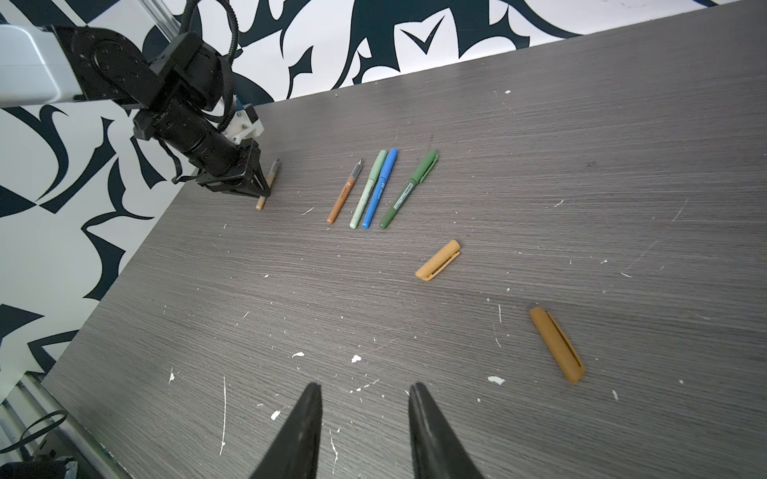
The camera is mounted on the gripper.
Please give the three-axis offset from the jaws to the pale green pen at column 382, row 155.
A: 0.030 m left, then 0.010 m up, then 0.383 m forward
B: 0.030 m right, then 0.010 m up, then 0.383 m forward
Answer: B
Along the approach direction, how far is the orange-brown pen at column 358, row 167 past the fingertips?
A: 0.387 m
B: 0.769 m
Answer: A
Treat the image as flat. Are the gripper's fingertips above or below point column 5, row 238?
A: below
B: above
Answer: A
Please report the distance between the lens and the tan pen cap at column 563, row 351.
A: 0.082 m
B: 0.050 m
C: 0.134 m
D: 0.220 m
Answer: D
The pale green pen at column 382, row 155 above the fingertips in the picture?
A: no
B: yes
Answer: B
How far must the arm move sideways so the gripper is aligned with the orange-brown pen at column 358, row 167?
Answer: 0.009 m left
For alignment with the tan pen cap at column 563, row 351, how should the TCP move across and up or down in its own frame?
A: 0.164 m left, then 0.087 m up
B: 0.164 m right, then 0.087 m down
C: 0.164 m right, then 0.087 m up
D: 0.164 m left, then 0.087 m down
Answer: B
